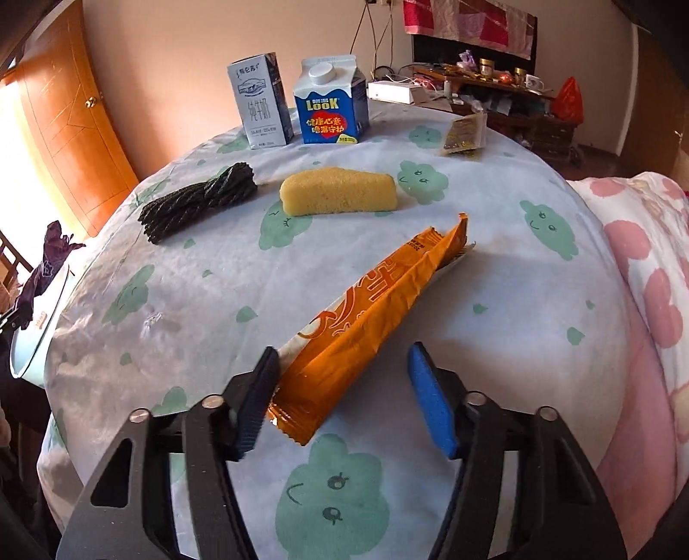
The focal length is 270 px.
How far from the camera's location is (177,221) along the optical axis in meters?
0.21

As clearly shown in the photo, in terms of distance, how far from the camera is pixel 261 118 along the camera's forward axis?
282 mm

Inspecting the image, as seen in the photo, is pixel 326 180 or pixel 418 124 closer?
pixel 326 180

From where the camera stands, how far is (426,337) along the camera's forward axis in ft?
0.41

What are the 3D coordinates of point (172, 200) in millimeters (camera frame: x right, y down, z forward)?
(-157, -76, 204)

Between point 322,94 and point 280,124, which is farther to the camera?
point 280,124

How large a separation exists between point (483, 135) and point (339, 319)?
264mm

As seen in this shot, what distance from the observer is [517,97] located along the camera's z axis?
3.398ft

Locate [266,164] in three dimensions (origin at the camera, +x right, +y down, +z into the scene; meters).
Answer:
(-0.085, -0.135, 0.274)

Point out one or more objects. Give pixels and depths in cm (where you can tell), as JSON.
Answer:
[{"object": "pink floral blanket", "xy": [646, 280]}, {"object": "yellow sponge", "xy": [338, 192], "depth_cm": 18.6}, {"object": "purple wrapper", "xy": [52, 254]}, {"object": "small dark packet", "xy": [465, 134], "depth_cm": 24.1}, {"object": "cloud-print tablecloth", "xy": [181, 310], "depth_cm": 16.0}, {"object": "orange snack wrapper", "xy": [379, 293], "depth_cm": 12.3}]

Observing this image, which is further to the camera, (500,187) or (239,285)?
(500,187)

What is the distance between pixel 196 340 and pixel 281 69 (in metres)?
1.64

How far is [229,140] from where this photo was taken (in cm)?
34.7

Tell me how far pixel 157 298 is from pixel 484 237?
9.64 inches

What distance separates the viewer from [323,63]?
22.8cm

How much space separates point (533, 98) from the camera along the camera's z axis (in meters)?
1.00

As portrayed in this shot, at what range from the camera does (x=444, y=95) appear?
1015 millimetres

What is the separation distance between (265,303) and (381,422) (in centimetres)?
9.5
